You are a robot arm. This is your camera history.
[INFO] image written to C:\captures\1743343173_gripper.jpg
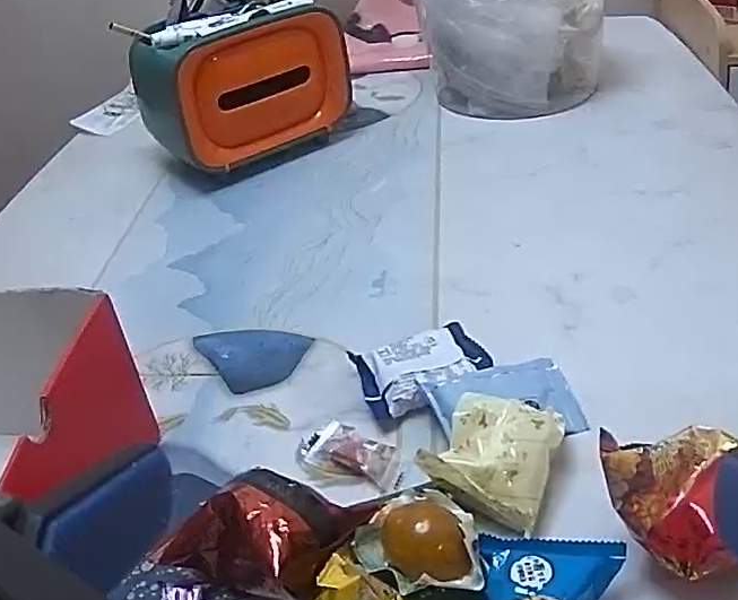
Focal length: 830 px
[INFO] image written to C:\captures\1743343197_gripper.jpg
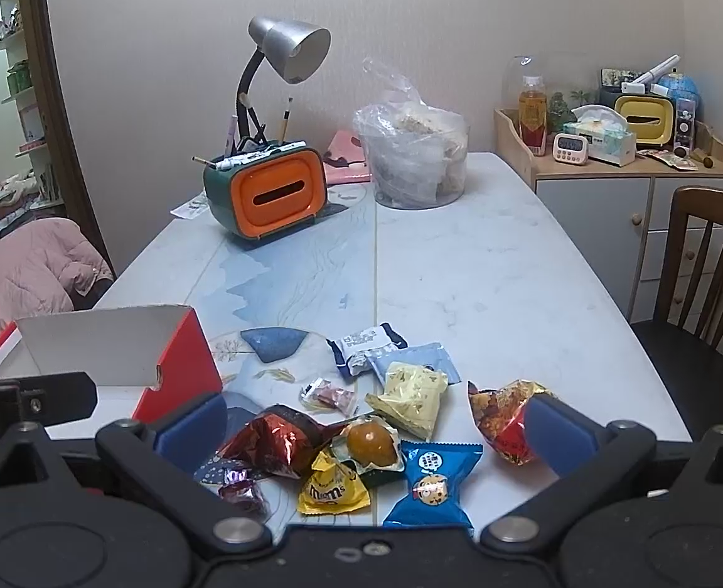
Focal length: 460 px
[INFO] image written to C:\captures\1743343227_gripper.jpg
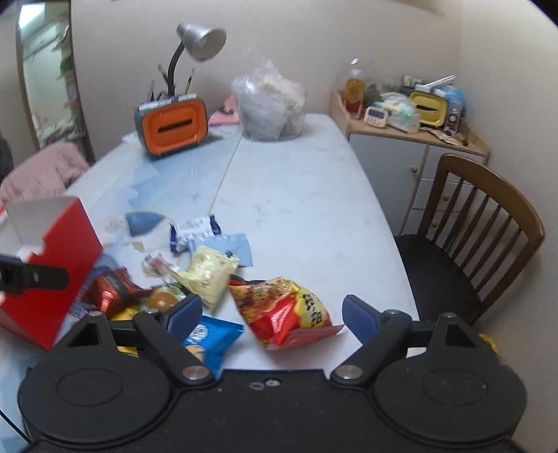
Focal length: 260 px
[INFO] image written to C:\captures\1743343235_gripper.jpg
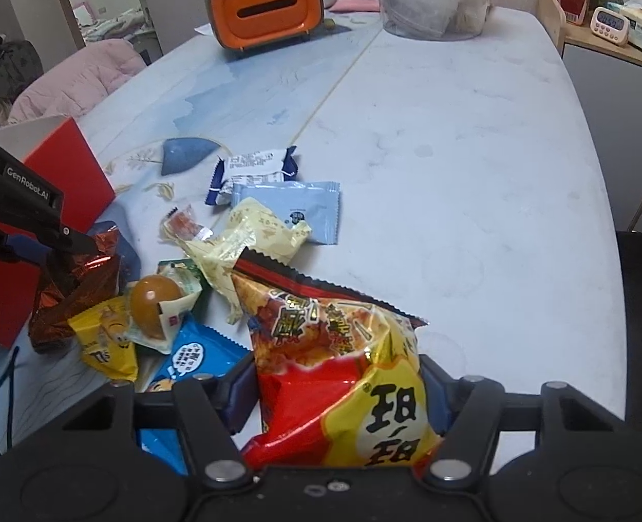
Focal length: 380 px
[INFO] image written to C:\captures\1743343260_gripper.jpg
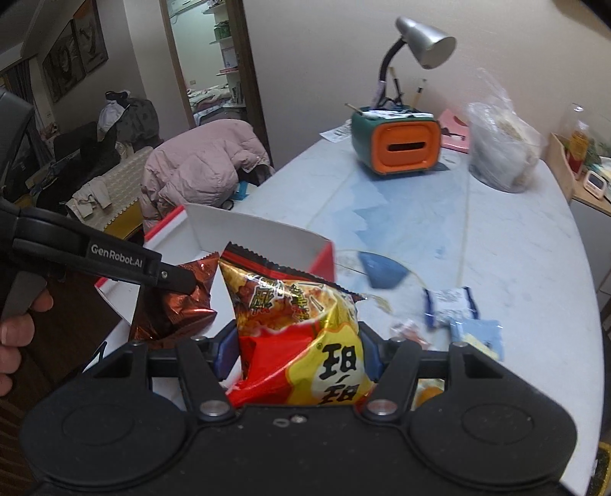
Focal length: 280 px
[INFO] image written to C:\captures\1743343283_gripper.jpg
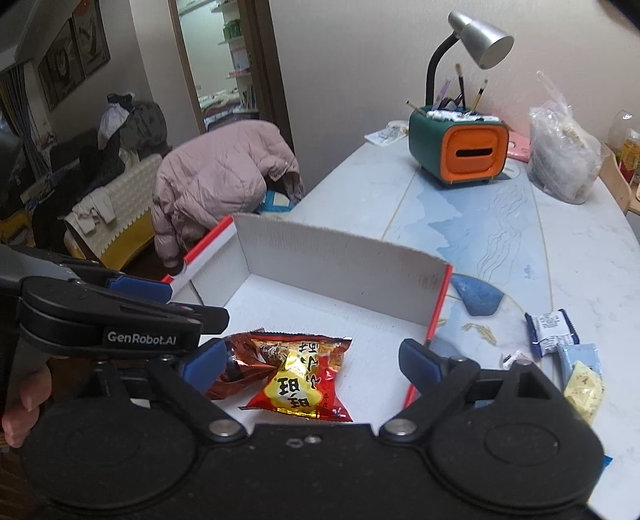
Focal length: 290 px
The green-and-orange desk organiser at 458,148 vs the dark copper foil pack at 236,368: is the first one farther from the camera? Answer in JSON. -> {"value": true}
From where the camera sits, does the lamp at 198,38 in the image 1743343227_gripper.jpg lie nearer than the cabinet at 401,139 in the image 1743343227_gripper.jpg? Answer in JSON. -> {"value": true}
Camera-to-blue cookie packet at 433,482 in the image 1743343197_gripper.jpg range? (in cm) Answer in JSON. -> {"value_cm": 33.0}
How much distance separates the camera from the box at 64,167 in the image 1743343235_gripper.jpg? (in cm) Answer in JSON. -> {"value_cm": 30.2}
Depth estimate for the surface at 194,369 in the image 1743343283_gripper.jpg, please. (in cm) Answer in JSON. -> {"value_cm": 9.9}
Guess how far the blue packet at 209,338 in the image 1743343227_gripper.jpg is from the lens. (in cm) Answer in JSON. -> {"value_cm": 23.5}
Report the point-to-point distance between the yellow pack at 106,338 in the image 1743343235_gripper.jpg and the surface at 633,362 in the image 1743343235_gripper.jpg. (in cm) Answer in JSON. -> {"value_cm": 68.6}
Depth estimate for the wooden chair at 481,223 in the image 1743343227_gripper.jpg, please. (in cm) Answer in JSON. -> {"value_cm": 67.2}
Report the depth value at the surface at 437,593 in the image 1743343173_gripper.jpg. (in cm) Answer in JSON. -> {"value_cm": 37.2}
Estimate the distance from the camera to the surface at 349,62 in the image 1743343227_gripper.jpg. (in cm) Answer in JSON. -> {"value_cm": 79.8}
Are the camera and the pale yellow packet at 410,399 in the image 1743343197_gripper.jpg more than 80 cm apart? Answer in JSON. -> {"value": false}
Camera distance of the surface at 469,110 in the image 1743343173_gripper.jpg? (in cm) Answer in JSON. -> {"value_cm": 88.0}
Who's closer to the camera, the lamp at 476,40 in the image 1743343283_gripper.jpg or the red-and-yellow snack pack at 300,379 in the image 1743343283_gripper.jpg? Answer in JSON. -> {"value": "red-and-yellow snack pack"}
